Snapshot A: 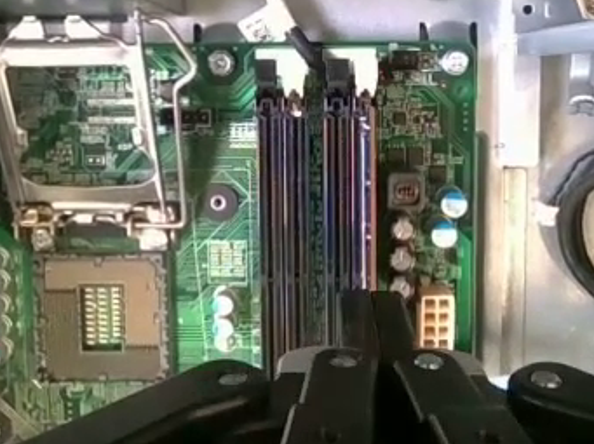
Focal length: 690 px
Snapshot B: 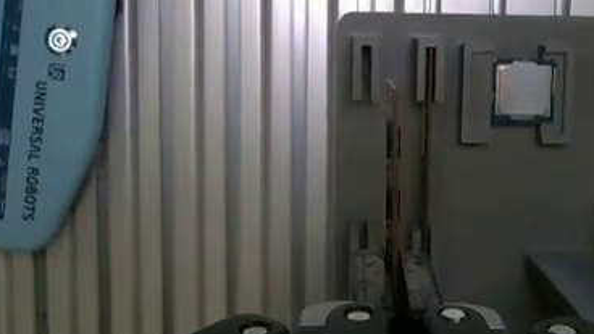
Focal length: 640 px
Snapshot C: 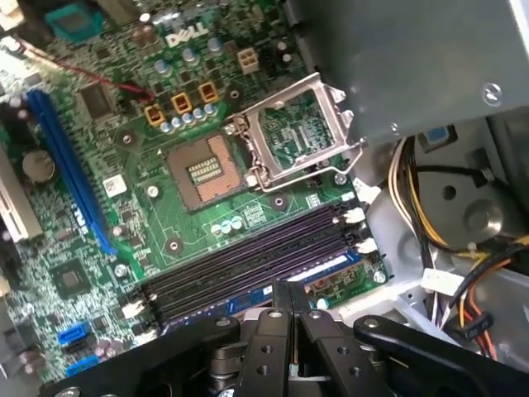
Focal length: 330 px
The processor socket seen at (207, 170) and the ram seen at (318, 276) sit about 0.10 meters from each other.
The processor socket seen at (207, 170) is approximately 0.04 meters in width.
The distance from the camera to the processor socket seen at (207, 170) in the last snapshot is 0.21 meters.
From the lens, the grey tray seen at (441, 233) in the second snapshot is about 0.38 meters away.
